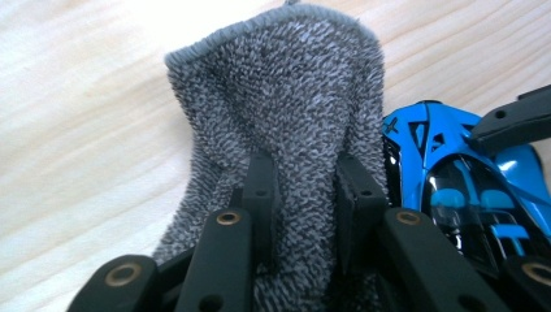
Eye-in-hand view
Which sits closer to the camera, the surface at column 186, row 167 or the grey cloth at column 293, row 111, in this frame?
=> It's the grey cloth at column 293, row 111.
